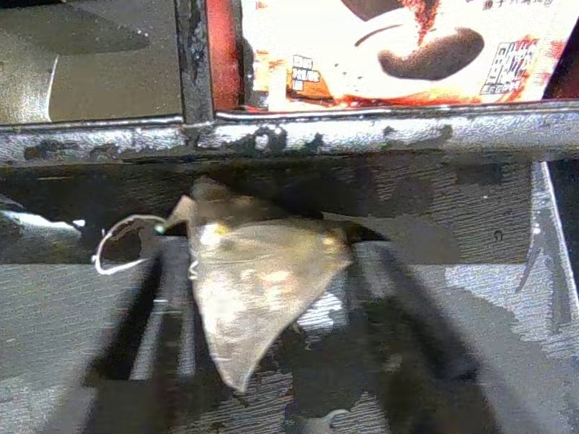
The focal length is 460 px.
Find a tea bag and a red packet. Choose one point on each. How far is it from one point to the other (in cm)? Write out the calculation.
Tea bag: pixel (261, 284), depth ≈ 10.8 cm
Red packet: pixel (401, 49), depth ≈ 9.8 cm
Gap in the image plane ≈ 5.8 cm
Depth gap = 10.8 − 9.8 = 1.0 cm
Total distance = √(gap in the image plane² + depth gap²) = √(5.8² + 1.0²) = 5.9 cm
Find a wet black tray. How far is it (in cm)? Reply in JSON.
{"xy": [486, 319], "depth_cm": 13.1}
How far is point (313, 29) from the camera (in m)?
0.100
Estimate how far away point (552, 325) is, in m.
0.130
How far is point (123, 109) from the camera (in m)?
0.132
